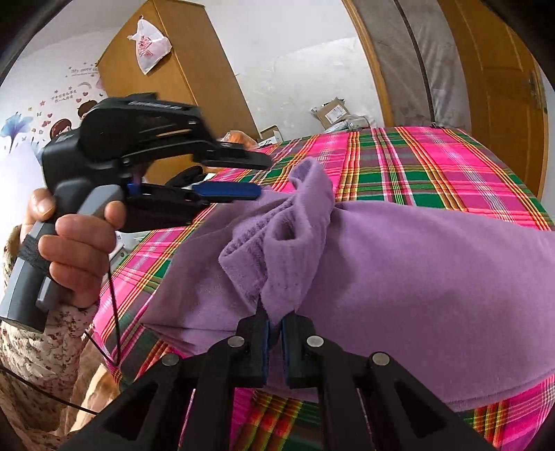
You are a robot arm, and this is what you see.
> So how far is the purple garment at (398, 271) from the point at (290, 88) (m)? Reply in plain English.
It comes to 1.545 metres.
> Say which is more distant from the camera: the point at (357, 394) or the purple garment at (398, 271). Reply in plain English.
The more distant is the purple garment at (398, 271).
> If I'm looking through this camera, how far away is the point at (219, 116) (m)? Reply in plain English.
Estimated at 1.115 metres.
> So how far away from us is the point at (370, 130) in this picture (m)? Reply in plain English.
The point at (370, 130) sits about 0.515 metres away.
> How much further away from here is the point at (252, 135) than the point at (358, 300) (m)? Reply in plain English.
About 1.308 metres.
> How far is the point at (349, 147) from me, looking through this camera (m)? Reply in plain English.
0.435 metres from the camera.
